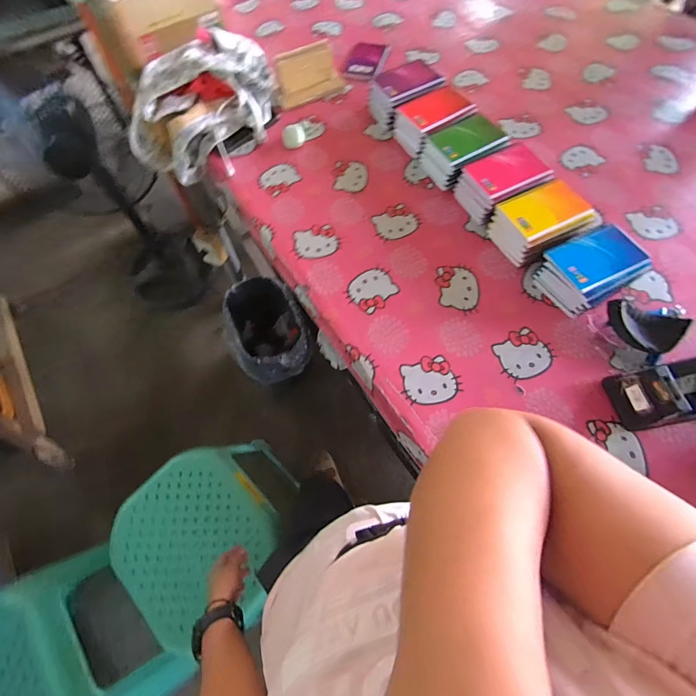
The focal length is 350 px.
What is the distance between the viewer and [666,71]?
780 millimetres

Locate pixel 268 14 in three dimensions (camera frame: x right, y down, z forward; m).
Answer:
(-0.222, -0.925, 0.911)

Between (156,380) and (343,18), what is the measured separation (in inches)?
56.75

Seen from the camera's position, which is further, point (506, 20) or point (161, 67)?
point (506, 20)

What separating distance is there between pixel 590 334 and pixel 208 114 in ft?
2.632

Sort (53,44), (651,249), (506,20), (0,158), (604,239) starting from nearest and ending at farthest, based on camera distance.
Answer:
(604,239)
(651,249)
(506,20)
(53,44)
(0,158)

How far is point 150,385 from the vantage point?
148.7cm

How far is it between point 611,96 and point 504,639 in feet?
3.414

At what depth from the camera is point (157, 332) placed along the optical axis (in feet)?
4.862

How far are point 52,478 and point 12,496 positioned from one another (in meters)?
0.114

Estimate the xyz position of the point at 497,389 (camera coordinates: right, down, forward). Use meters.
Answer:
(0.219, 0.058, 0.535)

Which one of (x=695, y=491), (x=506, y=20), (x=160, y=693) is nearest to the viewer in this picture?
(x=695, y=491)

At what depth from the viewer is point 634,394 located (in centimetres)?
48.7

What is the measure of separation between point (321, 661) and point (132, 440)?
5.069 ft

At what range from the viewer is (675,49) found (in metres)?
0.846

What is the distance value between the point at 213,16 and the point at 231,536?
46.79 inches

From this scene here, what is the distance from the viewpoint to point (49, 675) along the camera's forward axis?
619mm

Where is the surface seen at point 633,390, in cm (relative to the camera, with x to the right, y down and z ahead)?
(37.3, 5.3, 48.7)

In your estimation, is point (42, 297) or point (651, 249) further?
point (42, 297)

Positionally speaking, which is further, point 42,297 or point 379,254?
point 42,297

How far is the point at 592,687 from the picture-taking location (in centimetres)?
16.6

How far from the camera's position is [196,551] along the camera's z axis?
26.75 inches

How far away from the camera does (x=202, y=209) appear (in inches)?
41.61
